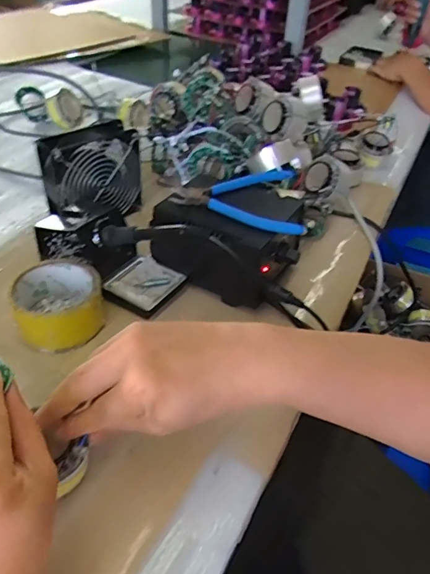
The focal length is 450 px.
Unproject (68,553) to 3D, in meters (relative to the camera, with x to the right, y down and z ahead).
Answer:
(-0.103, 0.187, 0.313)

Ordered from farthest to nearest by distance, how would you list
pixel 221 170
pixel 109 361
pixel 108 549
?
pixel 221 170
pixel 108 549
pixel 109 361

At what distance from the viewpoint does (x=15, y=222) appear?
0.60 metres

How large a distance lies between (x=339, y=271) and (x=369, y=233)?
8.1 cm

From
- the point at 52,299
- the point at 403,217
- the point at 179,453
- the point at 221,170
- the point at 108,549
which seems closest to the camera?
the point at 108,549

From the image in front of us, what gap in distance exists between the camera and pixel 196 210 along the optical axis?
47.7 cm

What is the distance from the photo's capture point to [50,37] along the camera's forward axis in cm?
154.1

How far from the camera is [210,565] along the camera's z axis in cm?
31.0

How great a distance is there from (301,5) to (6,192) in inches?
36.54

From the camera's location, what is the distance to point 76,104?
2.694 feet

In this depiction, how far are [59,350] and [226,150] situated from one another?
0.33m

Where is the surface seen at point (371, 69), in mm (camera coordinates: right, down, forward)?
(404, -560, 1150)

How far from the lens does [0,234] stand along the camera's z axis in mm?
573

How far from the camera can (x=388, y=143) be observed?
2.512 ft

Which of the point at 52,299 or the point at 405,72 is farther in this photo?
the point at 405,72

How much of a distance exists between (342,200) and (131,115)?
1.313 feet

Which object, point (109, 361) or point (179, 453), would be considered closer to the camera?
point (109, 361)

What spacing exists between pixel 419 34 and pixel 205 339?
1276 millimetres

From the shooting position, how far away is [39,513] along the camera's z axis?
0.24m

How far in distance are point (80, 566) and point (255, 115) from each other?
61.3 cm

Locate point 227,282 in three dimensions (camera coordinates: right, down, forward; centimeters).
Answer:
(1.4, -0.4, 48.9)

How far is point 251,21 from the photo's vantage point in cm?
135.4

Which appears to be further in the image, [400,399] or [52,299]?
[52,299]
